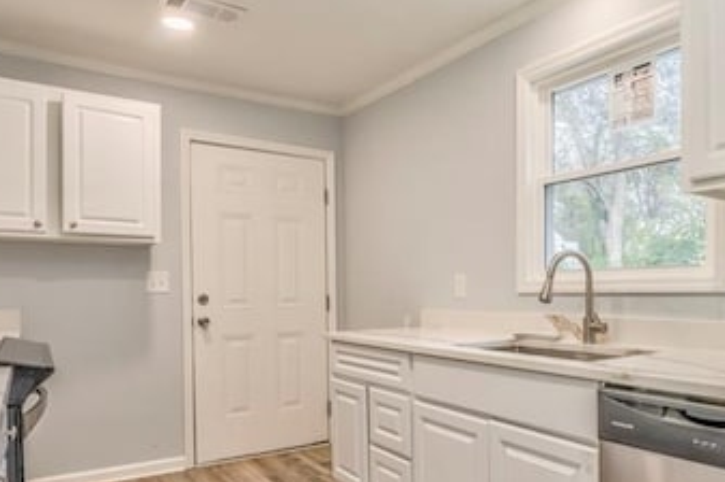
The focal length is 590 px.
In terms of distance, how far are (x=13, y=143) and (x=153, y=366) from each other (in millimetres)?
1382

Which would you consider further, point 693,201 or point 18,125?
point 18,125

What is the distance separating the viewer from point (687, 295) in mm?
1911

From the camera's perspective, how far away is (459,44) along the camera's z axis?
10.3 feet

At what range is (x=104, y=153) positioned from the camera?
336 centimetres

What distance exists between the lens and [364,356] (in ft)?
8.60

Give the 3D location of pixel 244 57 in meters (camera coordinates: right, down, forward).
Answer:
(-0.62, -1.00, 3.52)

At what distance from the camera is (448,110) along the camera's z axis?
325cm

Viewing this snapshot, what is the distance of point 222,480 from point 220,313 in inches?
40.6

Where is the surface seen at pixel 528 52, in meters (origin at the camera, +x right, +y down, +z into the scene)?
(0.78, -0.86, 2.72)

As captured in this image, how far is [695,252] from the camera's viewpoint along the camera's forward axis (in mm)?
1977

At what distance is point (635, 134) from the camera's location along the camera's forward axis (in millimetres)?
2267

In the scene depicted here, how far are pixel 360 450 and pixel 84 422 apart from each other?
1.75 m

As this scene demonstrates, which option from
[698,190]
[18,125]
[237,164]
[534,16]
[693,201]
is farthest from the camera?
[237,164]

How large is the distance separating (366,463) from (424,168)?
5.56 feet

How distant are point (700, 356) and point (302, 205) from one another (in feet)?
9.76

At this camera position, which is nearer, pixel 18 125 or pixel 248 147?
pixel 18 125

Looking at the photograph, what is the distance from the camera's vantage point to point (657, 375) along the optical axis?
4.35 feet

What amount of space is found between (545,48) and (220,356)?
8.66 ft

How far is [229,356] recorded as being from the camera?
12.7 feet

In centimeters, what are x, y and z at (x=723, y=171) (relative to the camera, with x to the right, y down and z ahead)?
(101, -20, 154)

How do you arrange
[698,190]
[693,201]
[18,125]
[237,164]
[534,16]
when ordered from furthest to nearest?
[237,164], [18,125], [534,16], [693,201], [698,190]

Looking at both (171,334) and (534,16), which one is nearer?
(534,16)
